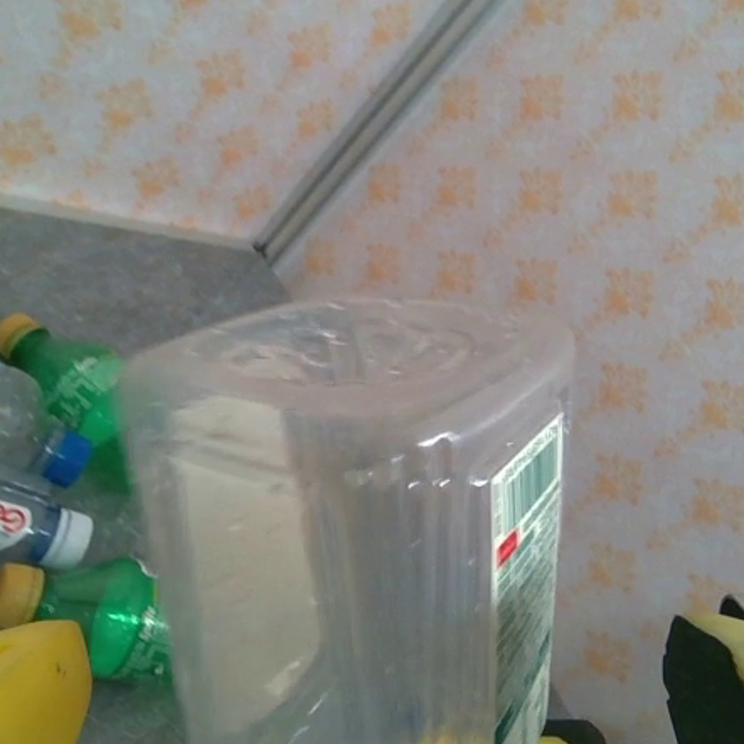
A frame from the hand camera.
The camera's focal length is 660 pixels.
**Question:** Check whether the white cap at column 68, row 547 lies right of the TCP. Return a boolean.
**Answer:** false

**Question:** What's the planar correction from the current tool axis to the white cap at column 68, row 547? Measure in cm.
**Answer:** 16.1 cm left, then 14.7 cm down

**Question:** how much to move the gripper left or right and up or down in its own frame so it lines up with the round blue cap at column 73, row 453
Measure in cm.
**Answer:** 17.5 cm left, then 12.0 cm down

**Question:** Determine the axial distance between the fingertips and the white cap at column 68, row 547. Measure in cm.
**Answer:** 20.9 cm

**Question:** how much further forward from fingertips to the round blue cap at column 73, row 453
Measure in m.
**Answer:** 0.261 m

